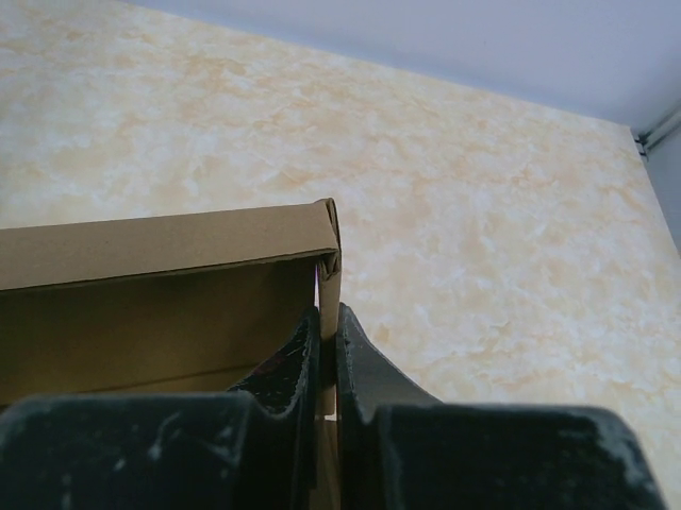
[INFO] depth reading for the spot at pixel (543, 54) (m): 0.612
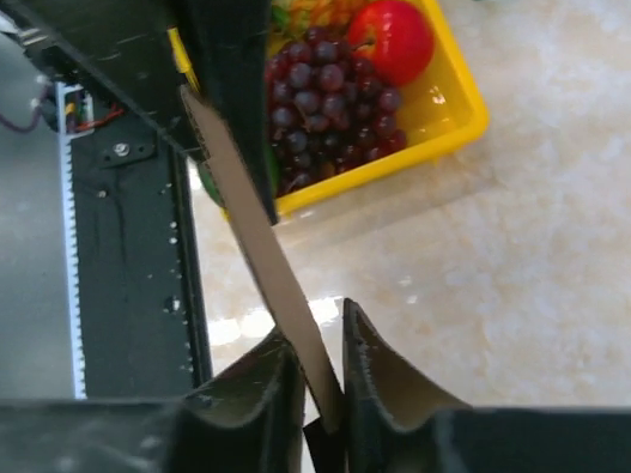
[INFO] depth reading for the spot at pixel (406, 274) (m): 0.439
